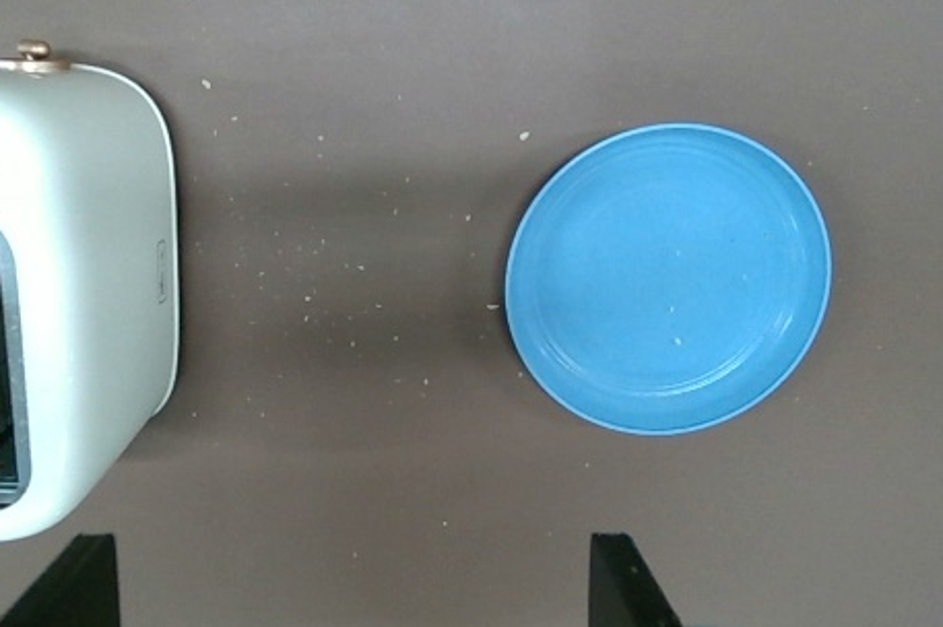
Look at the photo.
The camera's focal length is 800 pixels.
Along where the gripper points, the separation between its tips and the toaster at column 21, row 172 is 19 cm.
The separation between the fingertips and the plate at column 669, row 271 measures 39 cm.
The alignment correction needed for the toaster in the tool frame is 16 cm to the left and 8 cm up.
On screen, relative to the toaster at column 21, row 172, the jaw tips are lower.
